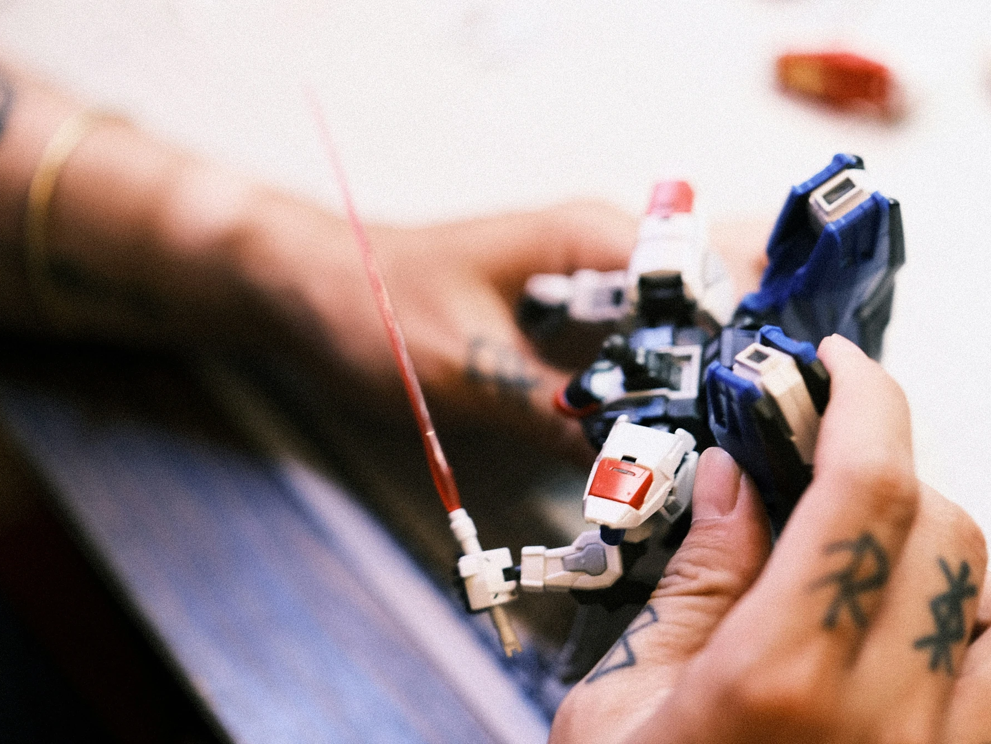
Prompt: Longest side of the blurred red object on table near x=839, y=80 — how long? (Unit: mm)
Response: Around 33 millimetres long.

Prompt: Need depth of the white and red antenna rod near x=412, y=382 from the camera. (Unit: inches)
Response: Its depth is about 11.3 inches.

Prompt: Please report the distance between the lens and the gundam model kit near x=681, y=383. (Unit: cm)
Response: 23.6 centimetres from the camera.

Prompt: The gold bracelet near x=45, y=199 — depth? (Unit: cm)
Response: That's 32.7 centimetres.

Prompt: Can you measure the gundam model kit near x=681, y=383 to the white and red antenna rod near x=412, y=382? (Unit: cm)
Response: Estimated: 7.6 centimetres.

